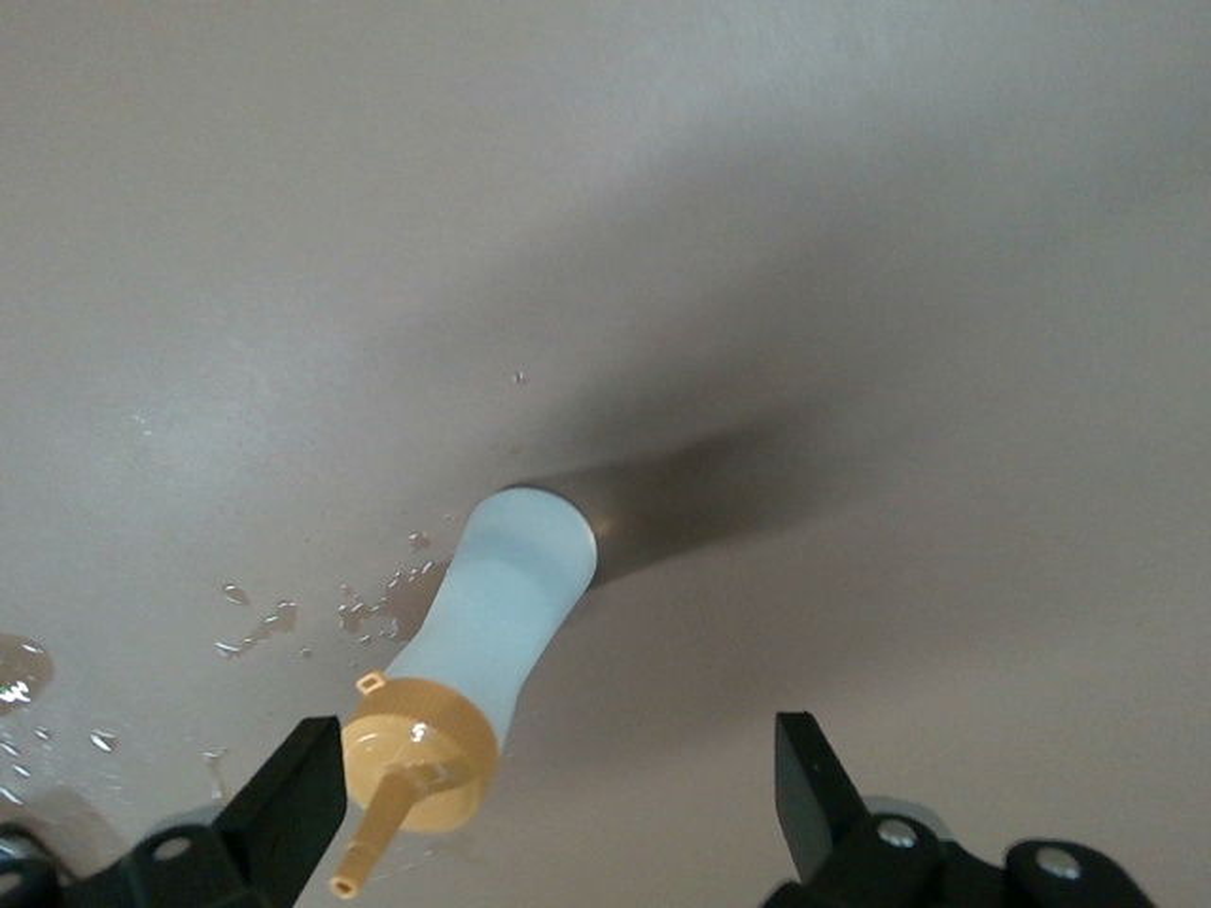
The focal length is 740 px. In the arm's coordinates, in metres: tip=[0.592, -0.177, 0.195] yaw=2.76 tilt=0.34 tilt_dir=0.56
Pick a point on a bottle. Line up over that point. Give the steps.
Bottle: at (426, 729)
Where the gripper would land: (671, 421)
Error right in the picture ≈ -0.061 m
Error up in the picture ≈ -0.056 m
Picture right, in the arm's axes = (cos(yaw), sin(yaw)) = (cos(2.76), sin(2.76)) = (-0.928, 0.372)
Picture up, in the arm's axes = (-sin(yaw), cos(yaw)) = (-0.372, -0.928)
Move = error right × picture right + error up × picture up = -0.061 × (-0.928, 0.372) + (-0.056) × (-0.372, -0.928) = (0.077, 0.029) m
Goal = tip + move = (0.592, -0.177) + (0.077, 0.029) = (0.669, -0.148) m
Length of the move = √(0.077² + 0.029²) = 0.082 m
Lined up already (within 0.02 m)? 0.082 ≥ 0.02, so no
